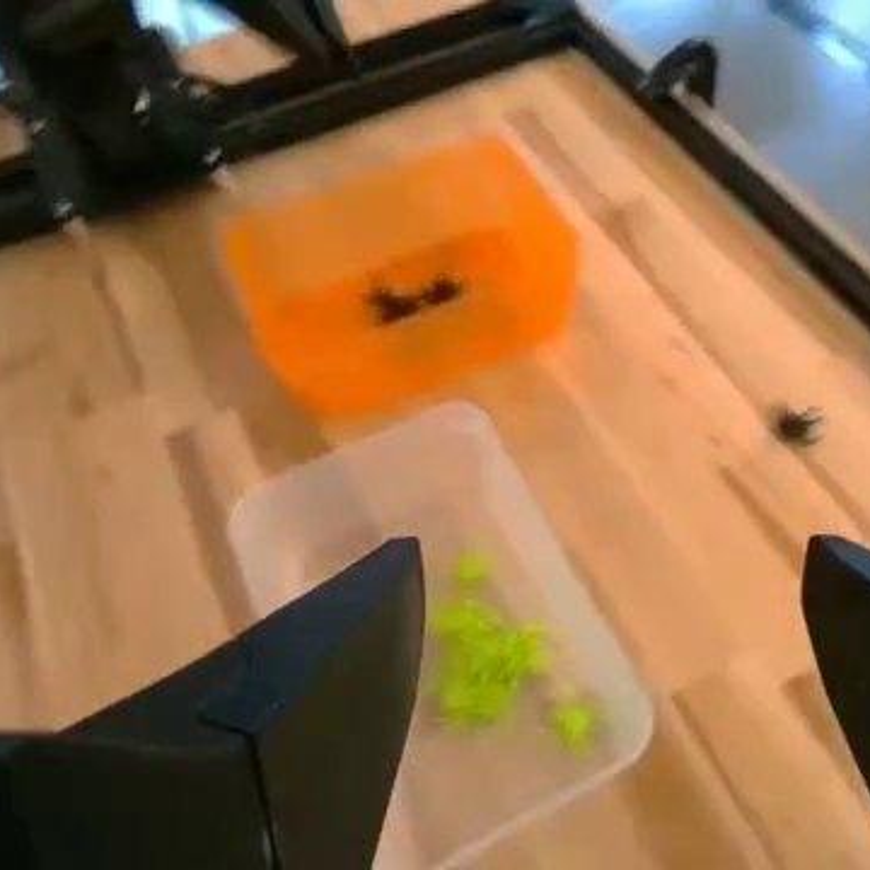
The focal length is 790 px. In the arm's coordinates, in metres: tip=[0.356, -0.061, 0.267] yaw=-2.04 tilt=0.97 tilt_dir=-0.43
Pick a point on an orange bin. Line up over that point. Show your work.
Orange bin: pixel (404, 274)
Where the gripper would land: (615, 847)
Offset right in the picture ≈ -0.125 m
Offset up in the picture ≈ 0.341 m
Picture right, in the arm's axes = (cos(yaw), sin(yaw)) = (cos(-2.04), sin(-2.04)) = (-0.452, -0.892)
Picture up, in the arm's axes = (-sin(yaw), cos(yaw)) = (0.892, -0.452)
Move = offset right × picture right + offset up × picture up = -0.125 × (-0.452, -0.892) + 0.341 × (0.892, -0.452) = (0.361, -0.043) m
Target = tip + move = (0.356, -0.061) + (0.361, -0.043) = (0.717, -0.104) m
Distance to move = √(0.361² + (-0.043)²) = 0.364 m
Lined up to begin with (within 0.02 m)? 0.364 ≥ 0.02, so no
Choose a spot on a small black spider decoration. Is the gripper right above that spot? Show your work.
Small black spider decoration: pixel (796, 424)
Where the gripper would land: (615, 847)
Offset right in the picture ≈ 0.114 m
Offset up in the picture ≈ 0.216 m
Picture right, in the arm's axes = (cos(yaw), sin(yaw)) = (cos(-2.04), sin(-2.04)) = (-0.452, -0.892)
Picture up, in the arm's axes = (-sin(yaw), cos(yaw)) = (0.892, -0.452)
Move = offset right × picture right + offset up × picture up = 0.114 × (-0.452, -0.892) + 0.216 × (0.892, -0.452) = (0.141, -0.199) m
Target = tip + move = (0.356, -0.061) + (0.141, -0.199) = (0.497, -0.260) m
Distance to move = √(0.141² + (-0.199)²) = 0.244 m
Lined up (within 0.02 m)? 0.244 ≥ 0.02, so no
